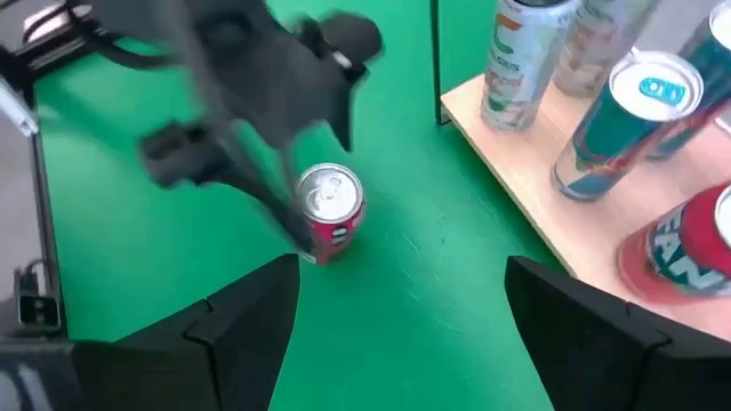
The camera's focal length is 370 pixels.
If the image were rotated 180 degrees, which side of the red cola can seen at (331, 198) would the blue-silver can seen at (706, 49) be on, right or left?
left

Which way should a wrist camera swing, right or left, to re-center its view from the red cola can seen at (331, 198) to the blue-silver can seen at (706, 49)?
right

Reading the photo as a north-up map, which of the blue-silver can seen at (706, 49) or the red cola can seen at (331, 198) would you reach first when walking in from its southern edge?
the red cola can

